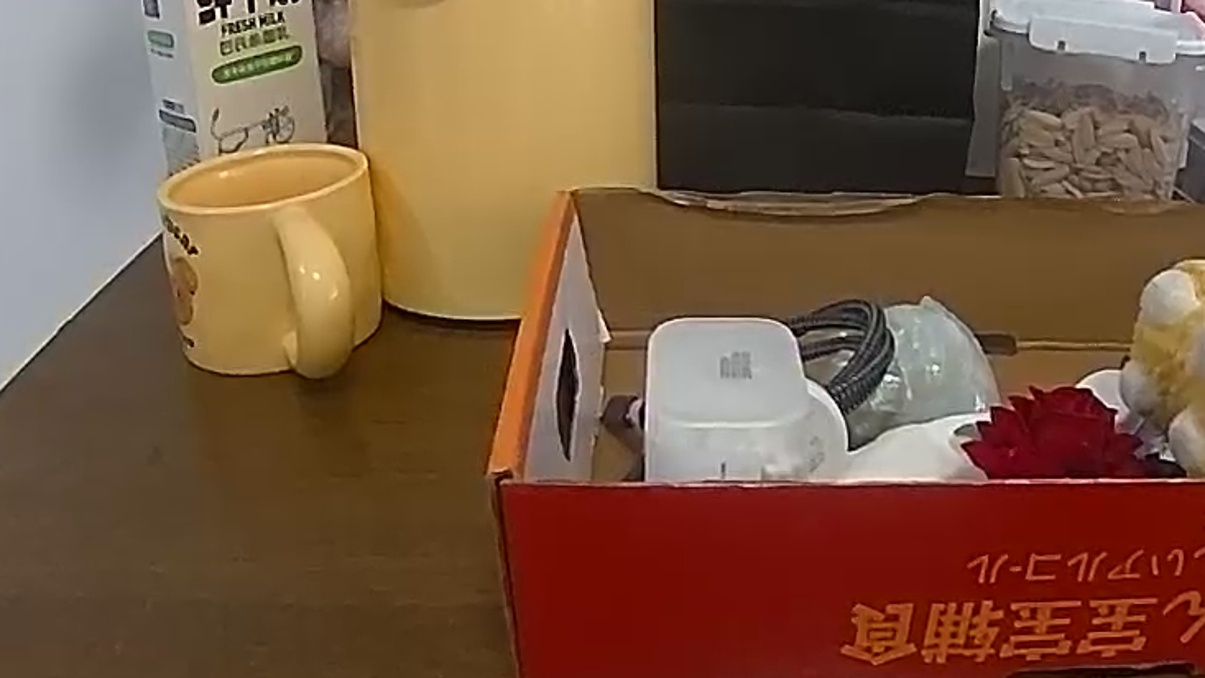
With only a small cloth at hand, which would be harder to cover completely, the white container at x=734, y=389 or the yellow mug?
the yellow mug

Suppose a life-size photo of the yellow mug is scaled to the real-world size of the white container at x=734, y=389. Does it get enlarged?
no

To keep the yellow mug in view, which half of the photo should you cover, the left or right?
right

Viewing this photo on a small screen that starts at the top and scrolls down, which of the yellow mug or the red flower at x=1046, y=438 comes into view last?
the red flower

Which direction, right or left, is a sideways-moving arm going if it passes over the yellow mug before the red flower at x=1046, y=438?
right

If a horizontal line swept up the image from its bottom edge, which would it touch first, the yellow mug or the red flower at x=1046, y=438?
the red flower

